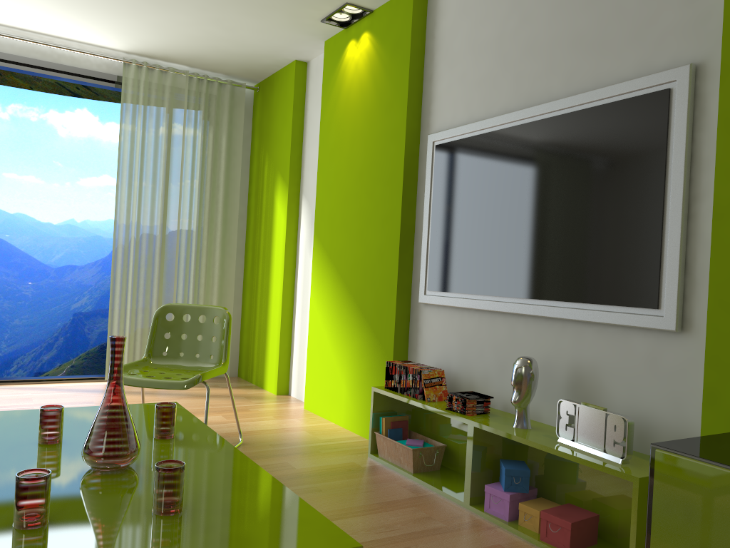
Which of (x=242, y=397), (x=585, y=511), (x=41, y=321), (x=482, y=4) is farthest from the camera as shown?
(x=41, y=321)

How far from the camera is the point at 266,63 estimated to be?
200 inches

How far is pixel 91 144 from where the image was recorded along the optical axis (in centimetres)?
1066

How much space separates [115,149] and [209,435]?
31.5 ft

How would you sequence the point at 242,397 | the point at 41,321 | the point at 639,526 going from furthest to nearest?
the point at 41,321 > the point at 242,397 > the point at 639,526

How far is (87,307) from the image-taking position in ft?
35.0

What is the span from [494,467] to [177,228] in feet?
11.5

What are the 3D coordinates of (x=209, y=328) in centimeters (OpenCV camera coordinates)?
(-86, 30, 352)

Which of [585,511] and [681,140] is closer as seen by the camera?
[681,140]

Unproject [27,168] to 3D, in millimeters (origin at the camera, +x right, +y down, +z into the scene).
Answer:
(-5483, -1708, 10269)

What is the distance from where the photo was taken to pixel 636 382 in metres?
2.36

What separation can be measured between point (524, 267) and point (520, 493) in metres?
0.96

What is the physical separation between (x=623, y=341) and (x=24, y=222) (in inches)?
404

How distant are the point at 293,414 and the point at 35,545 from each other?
297 cm

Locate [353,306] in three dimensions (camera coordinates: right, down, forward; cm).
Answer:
(-7, 20, 399)

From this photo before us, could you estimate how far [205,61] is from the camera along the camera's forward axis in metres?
5.11

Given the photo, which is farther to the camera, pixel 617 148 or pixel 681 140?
pixel 617 148

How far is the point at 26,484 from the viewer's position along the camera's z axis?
4.76 ft

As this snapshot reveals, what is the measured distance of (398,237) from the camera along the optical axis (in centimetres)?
359

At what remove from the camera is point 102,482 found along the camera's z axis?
70.4 inches

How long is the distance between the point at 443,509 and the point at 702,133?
178 cm

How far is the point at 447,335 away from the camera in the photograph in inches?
131

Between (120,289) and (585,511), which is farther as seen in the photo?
(120,289)
